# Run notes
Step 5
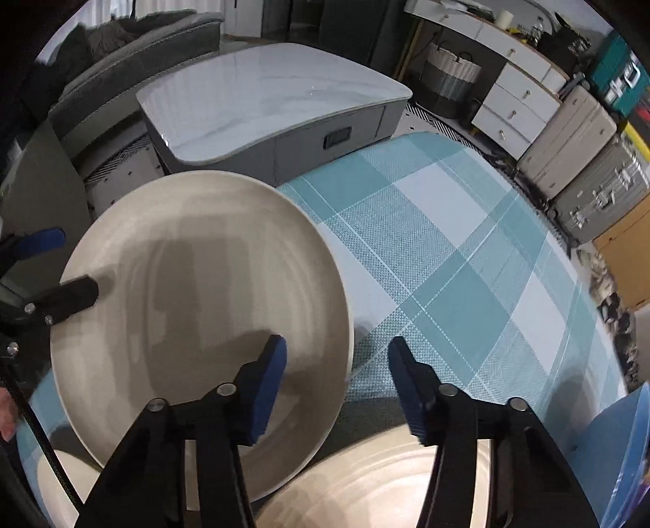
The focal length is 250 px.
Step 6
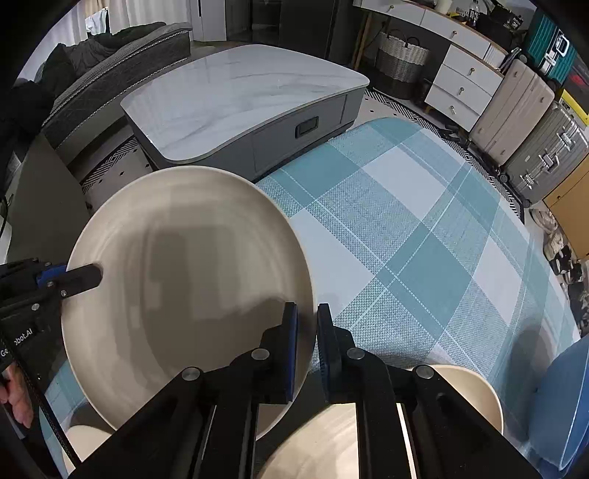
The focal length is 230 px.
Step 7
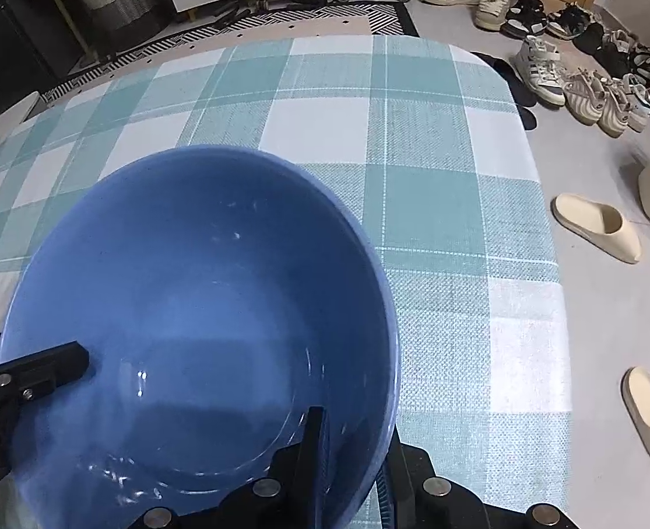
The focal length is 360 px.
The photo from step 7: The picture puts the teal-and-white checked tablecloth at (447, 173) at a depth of 8.8 in.
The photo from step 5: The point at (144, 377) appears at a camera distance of 4.2 in.
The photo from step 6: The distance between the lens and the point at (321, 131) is 20.6 in.
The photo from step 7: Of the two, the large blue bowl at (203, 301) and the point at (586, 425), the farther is the point at (586, 425).
